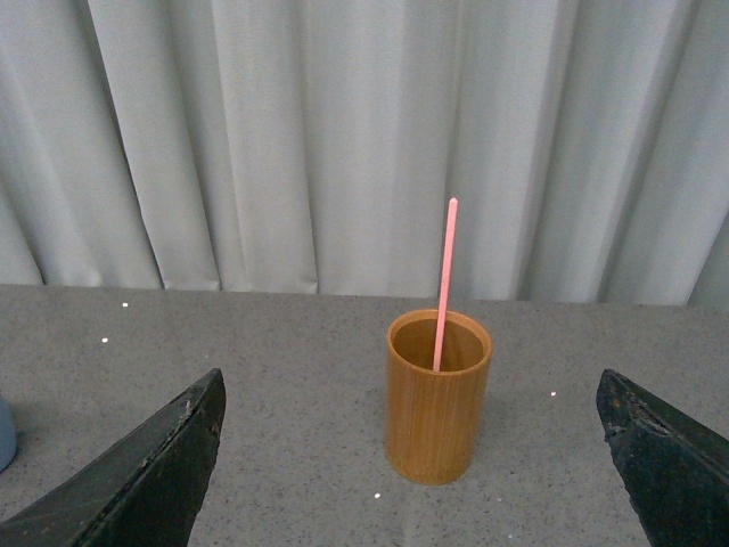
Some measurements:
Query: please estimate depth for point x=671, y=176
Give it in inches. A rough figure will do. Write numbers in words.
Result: twenty-three inches
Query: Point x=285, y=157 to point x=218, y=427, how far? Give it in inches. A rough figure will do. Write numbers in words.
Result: nineteen inches
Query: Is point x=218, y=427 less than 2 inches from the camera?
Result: no
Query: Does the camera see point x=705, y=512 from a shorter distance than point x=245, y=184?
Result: yes
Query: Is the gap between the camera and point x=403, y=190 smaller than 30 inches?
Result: yes
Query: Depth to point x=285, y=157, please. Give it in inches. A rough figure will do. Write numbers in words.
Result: twenty-one inches
